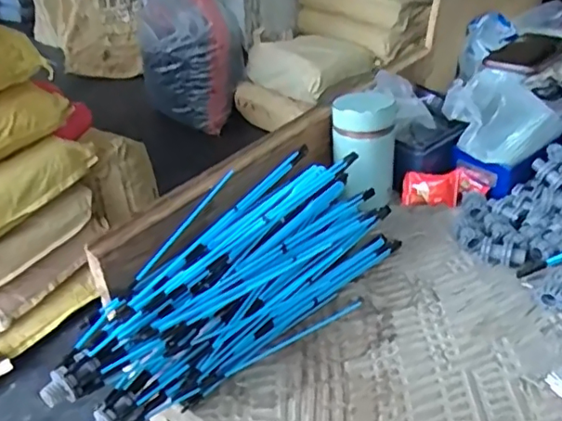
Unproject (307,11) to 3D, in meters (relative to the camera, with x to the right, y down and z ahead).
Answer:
(0.121, -0.930, 2.647)

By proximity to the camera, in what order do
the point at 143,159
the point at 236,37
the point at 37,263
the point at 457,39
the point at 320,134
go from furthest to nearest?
the point at 236,37
the point at 143,159
the point at 37,263
the point at 457,39
the point at 320,134

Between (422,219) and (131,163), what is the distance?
3.970 feet

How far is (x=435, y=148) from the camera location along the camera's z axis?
620 mm

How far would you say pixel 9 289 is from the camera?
137.1 centimetres

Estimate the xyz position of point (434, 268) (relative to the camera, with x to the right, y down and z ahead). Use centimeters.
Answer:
(14.3, 5.4, 53.0)

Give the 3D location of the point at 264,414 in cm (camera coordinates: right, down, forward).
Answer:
(-1.2, 14.9, 41.1)

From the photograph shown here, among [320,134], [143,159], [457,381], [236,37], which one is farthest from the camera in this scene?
[236,37]

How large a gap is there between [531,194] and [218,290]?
13.81 inches

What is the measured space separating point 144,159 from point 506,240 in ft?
4.434

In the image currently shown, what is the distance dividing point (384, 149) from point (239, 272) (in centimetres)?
23.4

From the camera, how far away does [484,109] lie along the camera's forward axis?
1.994ft

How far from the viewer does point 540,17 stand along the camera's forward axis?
3.030ft

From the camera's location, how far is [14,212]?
135.6 centimetres

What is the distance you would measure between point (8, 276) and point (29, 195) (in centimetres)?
20.2

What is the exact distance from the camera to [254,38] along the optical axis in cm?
242.2

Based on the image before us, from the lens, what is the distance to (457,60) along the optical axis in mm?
817

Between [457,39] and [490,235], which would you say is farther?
[457,39]

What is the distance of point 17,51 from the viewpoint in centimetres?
130.6

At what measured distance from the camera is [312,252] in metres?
0.490

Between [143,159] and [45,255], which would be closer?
[45,255]

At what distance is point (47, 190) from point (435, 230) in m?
1.113

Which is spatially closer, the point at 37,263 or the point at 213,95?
the point at 37,263
